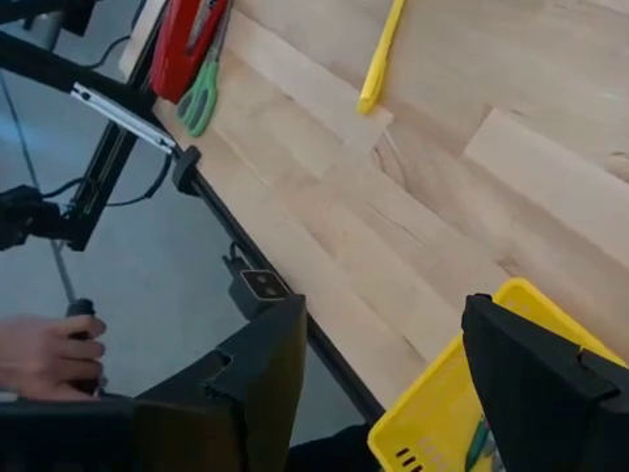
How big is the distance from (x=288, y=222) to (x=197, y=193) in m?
0.18

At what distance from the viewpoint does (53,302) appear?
120.26 inches

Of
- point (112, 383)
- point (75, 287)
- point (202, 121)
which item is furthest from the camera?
point (75, 287)

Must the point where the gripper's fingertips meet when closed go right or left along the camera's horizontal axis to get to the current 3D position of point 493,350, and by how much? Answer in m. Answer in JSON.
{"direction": "right", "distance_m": 0.018}

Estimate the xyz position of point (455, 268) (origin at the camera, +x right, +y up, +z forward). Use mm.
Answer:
(109, -25, 321)

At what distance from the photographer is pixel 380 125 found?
0.39 meters

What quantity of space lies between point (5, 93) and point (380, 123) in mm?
5674

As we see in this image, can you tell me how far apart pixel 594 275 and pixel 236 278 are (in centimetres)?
29.4

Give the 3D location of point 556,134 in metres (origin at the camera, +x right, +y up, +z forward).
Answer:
(0.171, 0.072, 0.287)

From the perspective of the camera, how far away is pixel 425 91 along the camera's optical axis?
36.4 centimetres

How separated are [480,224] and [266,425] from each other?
27.9cm

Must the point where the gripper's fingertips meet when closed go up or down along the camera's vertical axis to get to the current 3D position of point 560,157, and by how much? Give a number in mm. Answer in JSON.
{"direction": "up", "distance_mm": 74}

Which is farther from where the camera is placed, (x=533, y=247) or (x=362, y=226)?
(x=362, y=226)

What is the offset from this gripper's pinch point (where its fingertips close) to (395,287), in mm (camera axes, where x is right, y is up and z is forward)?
(49, -24, 246)

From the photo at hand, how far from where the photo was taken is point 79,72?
1.998ft

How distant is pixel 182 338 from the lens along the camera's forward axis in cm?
197.8

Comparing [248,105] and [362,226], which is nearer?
[362,226]

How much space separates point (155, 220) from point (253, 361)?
2.38 m

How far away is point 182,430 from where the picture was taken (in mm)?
43

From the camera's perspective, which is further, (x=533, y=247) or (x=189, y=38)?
(x=189, y=38)

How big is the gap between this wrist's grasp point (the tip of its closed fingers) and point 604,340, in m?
0.22

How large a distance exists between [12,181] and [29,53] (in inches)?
169.08

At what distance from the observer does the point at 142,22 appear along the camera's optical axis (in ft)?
2.41

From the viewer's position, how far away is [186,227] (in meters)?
2.09

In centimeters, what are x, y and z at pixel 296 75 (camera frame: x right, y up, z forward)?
(-1.9, 17.9, 47.7)

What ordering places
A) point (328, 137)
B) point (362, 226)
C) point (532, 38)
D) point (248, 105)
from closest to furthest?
point (532, 38) < point (362, 226) < point (328, 137) < point (248, 105)

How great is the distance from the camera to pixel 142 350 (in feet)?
7.20
